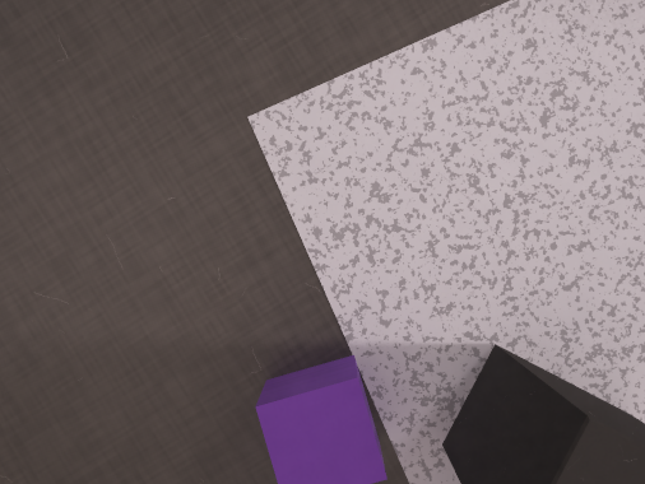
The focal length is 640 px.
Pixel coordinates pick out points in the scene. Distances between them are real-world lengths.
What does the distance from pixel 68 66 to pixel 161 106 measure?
1.65 inches

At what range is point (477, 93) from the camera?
264mm

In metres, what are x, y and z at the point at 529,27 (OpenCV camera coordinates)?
(0.086, -0.089, 0.263)

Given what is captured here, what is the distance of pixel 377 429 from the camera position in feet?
0.888

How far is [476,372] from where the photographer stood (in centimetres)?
26.9

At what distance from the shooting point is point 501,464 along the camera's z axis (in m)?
0.206

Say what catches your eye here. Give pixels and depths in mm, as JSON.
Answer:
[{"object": "box", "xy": [576, 464], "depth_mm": 170}, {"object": "block", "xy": [320, 432], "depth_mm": 232}]

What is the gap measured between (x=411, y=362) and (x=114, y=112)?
0.162 meters

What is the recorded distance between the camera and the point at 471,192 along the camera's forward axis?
0.872 ft

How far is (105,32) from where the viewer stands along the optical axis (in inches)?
10.49

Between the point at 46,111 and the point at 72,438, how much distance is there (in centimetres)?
13.8

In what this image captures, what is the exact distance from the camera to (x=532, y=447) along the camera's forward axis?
7.53 inches

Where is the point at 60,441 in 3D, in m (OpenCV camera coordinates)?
(-0.110, 0.084, 0.273)

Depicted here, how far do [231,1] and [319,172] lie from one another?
0.080 meters

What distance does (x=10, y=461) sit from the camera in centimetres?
27.4
